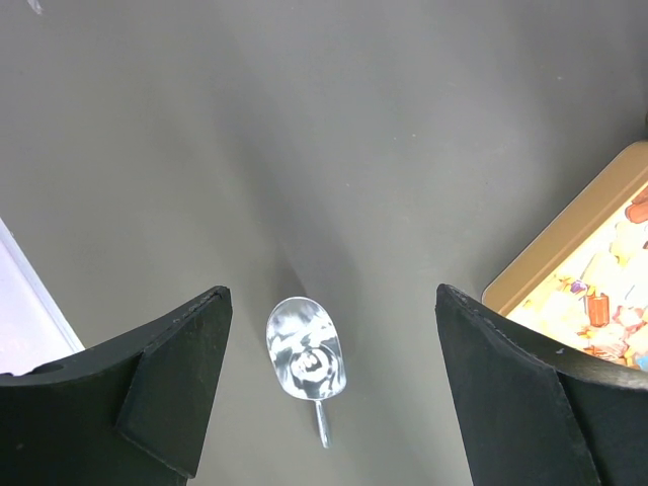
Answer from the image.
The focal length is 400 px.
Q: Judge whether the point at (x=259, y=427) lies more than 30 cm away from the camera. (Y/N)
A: Y.
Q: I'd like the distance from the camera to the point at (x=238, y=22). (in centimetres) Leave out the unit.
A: 30.6
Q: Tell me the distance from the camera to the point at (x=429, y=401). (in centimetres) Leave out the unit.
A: 36.8
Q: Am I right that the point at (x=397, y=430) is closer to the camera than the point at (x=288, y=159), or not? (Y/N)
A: N.
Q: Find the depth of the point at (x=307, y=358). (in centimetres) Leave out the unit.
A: 32.3
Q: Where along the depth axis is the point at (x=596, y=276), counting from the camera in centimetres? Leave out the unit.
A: 31.1
